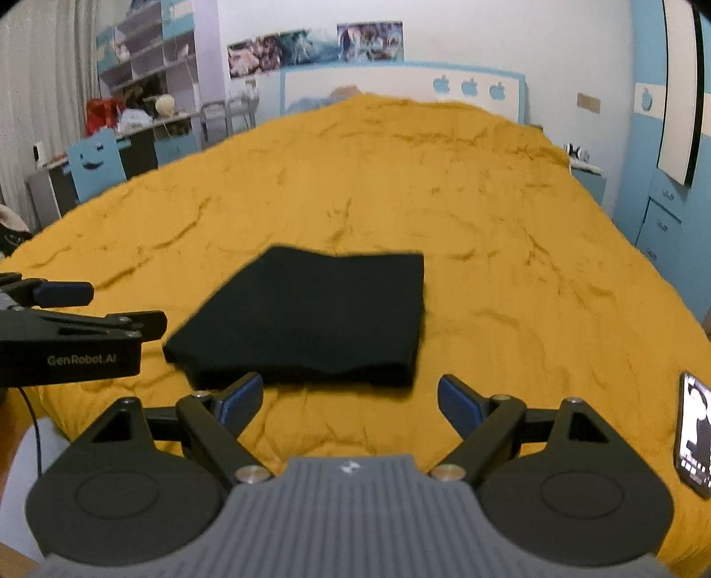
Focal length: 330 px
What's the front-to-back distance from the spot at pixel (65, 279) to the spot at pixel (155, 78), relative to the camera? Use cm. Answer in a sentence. Depth difference is 152.9cm.
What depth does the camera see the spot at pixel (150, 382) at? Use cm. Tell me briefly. Close to 26.0cm.
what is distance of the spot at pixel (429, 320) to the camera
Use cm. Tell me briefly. 33.1cm.
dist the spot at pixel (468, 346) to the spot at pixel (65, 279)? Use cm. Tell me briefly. roughly 67.3cm
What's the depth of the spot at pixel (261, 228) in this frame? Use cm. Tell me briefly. Roughly 60.1cm.
